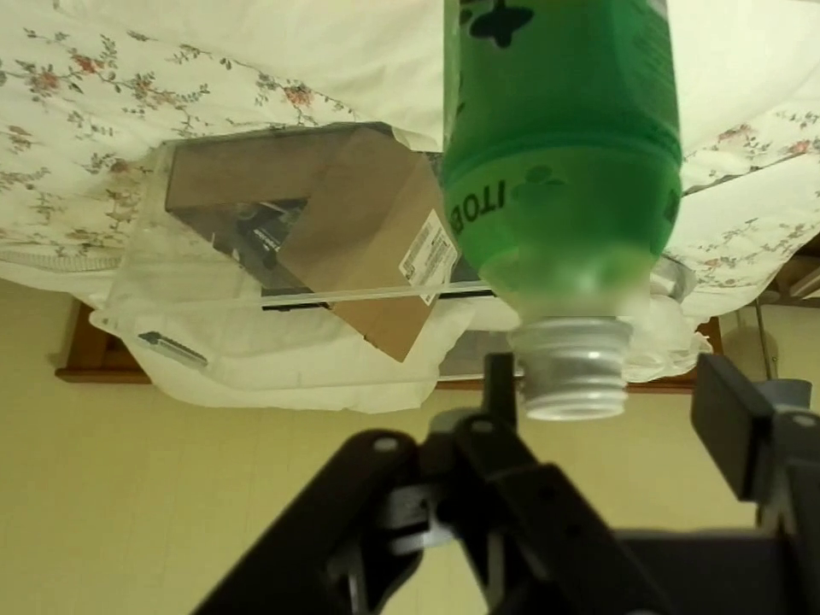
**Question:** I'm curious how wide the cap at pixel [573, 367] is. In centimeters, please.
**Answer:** Around 2.5 cm across.

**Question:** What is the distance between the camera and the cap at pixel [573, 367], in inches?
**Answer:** I'd estimate 5.8 in.

